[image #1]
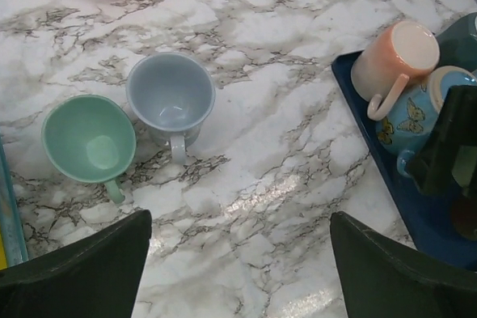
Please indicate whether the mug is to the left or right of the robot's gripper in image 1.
left
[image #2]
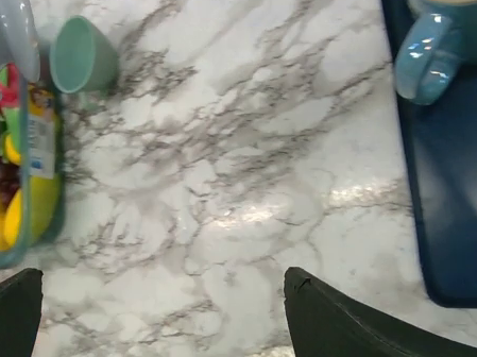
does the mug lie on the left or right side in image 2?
right
